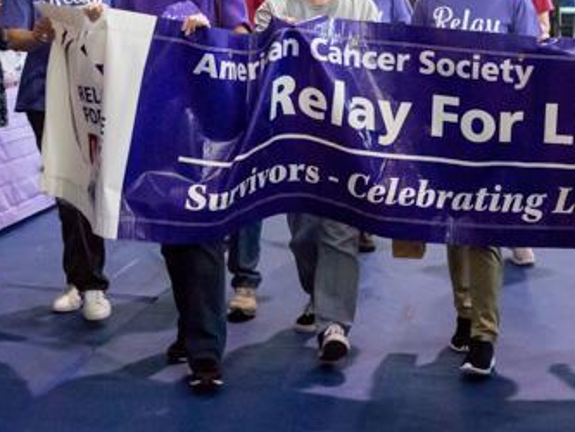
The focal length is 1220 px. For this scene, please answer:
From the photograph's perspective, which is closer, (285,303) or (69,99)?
(69,99)

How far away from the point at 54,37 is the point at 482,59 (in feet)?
5.31

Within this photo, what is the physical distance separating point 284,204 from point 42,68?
5.66 ft

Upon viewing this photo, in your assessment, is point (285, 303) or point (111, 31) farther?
point (285, 303)

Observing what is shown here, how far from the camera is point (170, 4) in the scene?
14.7 ft

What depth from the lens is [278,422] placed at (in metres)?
4.05

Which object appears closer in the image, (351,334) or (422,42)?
(422,42)

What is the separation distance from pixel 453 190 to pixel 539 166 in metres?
0.29

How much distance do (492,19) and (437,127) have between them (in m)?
0.74

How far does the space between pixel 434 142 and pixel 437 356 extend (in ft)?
3.45

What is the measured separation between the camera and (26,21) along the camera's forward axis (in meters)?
5.23

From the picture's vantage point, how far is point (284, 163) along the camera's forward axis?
13.4ft

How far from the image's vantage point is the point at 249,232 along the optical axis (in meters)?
5.55

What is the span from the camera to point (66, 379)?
4.52 m

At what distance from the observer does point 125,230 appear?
405 centimetres

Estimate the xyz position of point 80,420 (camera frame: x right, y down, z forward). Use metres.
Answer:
(-0.67, 0.66, 4.12)

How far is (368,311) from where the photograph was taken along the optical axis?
5326 mm

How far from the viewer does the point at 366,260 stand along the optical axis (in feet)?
20.9

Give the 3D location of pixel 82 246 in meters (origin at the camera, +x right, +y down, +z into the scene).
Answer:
(-0.85, 0.12, 5.22)

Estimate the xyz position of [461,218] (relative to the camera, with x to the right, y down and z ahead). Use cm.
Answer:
(58, 1, 402)

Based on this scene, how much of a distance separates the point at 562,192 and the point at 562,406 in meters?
0.74
